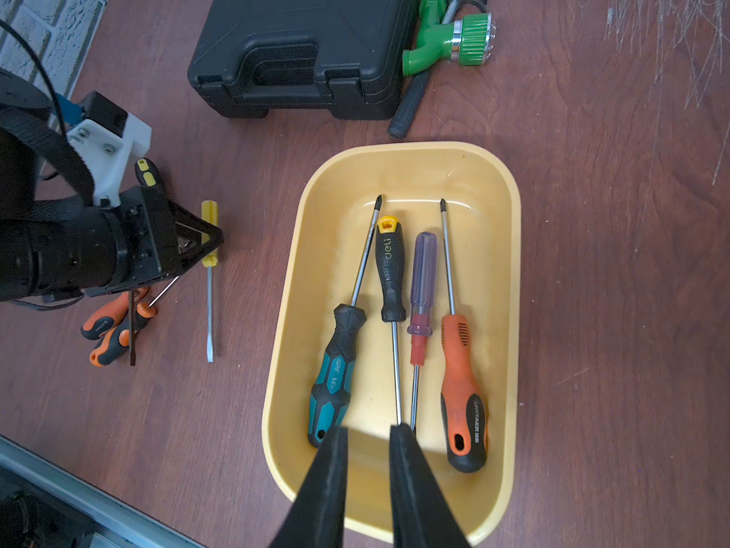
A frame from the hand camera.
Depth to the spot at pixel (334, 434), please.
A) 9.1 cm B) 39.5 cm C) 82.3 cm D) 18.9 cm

A

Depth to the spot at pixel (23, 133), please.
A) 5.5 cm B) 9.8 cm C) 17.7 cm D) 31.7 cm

C

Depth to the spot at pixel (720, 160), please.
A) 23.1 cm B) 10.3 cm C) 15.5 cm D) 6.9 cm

A

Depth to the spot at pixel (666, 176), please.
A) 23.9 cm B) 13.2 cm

A

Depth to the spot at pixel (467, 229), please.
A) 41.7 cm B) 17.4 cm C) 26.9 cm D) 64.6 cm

C

